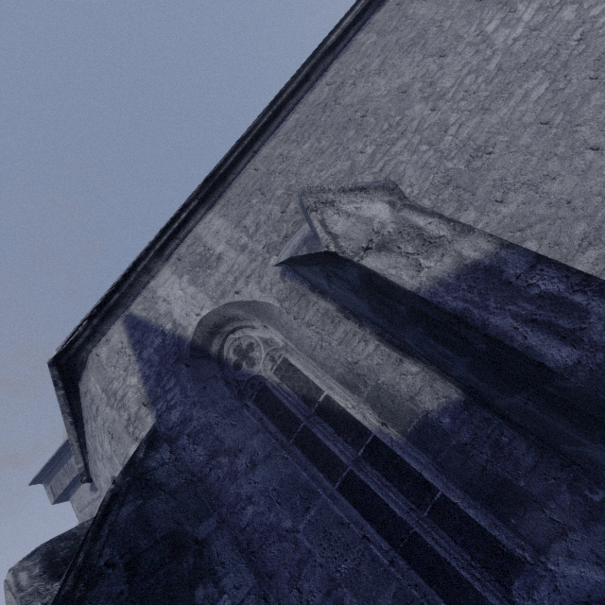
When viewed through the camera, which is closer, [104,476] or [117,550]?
[117,550]

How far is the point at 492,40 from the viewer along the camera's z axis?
3.60 m

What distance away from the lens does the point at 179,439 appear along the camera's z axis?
313 cm

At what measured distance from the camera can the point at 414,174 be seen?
3.30 metres

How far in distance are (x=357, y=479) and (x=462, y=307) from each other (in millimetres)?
1981

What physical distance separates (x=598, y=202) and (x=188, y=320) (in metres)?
4.19

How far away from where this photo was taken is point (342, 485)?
2748mm

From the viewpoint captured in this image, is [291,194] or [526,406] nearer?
[526,406]

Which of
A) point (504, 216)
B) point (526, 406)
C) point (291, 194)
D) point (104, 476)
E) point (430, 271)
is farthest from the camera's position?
point (104, 476)

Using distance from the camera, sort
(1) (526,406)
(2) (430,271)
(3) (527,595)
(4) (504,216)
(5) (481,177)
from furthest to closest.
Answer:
(5) (481,177), (4) (504,216), (3) (527,595), (1) (526,406), (2) (430,271)

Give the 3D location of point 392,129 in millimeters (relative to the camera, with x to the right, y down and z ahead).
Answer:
(1083, -2081, 3629)

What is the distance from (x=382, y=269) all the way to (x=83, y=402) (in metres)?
4.49

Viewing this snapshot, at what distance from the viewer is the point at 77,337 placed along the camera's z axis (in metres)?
3.90

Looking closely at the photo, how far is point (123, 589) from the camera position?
6.64 feet

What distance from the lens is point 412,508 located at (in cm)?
249

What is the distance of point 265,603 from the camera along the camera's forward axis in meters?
2.29

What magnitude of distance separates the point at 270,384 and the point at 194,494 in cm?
121

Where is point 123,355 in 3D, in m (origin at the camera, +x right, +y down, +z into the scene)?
(-2.24, 0.67, 3.79)

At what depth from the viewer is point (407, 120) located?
3.60 metres

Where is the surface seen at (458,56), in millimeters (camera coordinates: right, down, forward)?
(1906, -3000, 3686)

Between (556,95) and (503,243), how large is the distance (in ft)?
9.14

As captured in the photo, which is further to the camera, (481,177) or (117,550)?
(481,177)

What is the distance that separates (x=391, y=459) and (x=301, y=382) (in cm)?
110
